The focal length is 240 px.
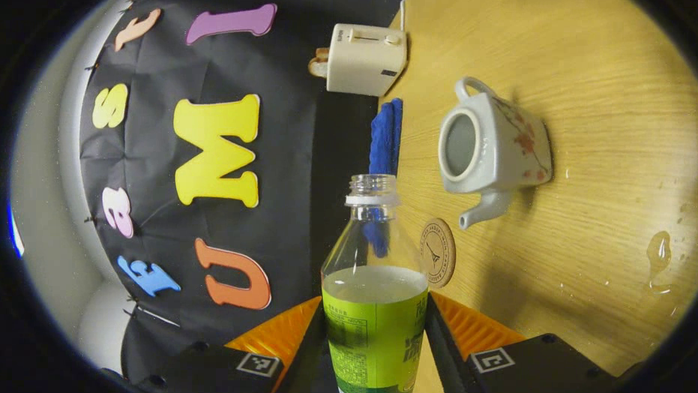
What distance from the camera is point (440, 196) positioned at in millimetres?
252

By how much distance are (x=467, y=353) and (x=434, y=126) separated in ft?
0.938

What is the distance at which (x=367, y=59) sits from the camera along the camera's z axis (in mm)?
371

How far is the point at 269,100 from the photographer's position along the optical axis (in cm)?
55.4

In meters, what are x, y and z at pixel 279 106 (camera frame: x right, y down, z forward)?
(-0.183, -0.260, 0.560)

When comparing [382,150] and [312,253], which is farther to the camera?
[312,253]

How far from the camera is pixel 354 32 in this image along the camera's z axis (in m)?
0.348

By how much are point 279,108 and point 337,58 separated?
0.251 m

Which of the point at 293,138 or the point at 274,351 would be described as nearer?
the point at 274,351

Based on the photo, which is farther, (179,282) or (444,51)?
(179,282)

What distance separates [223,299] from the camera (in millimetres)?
709

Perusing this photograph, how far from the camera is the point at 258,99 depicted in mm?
551

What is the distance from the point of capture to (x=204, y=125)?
0.555 metres

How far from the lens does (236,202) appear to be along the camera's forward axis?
0.625 meters

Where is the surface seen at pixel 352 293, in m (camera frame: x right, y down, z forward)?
(0.001, 0.050, 0.100)

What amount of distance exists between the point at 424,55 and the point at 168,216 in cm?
86.4

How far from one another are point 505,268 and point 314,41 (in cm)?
68.3

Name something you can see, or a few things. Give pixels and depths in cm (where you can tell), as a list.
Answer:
- round cork coaster (437, 252): 24.1 cm
- green label (374, 314): 9.4 cm
- lidless white ceramic teapot (492, 149)
